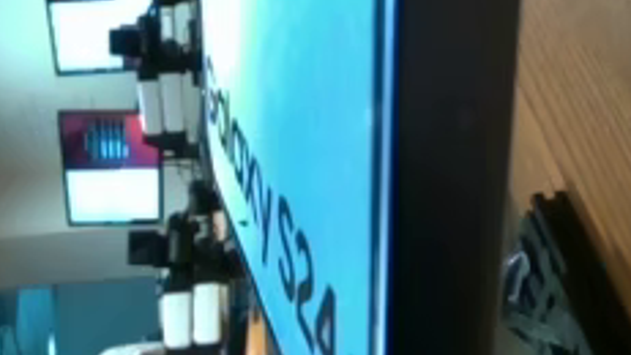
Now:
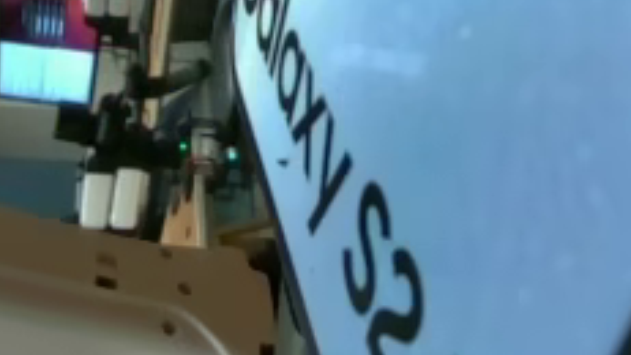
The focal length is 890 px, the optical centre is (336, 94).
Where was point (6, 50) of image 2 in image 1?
[74, 178]
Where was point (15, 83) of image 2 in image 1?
[85, 209]
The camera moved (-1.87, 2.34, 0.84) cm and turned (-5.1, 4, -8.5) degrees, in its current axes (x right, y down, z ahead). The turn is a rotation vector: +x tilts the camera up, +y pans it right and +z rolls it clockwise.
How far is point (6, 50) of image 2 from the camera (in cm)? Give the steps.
Same point in image 1: (74, 178)
Lens distortion: small
Without the rotation = (74, 178) rotated by (5.1, -4, 8.5) degrees = (2, 55)
Disparity in y = 55 - 50 = 5 px, too small to triangulate
Depth: about 397.0 cm
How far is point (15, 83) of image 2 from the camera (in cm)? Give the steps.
Same point in image 1: (85, 209)
Lens distortion: small
Without the rotation = (85, 209) rotated by (5.1, -4, 8.5) degrees = (10, 88)
Disparity in x = 10 - 15 = -5 px, too small to triangulate
Depth: about 403.5 cm
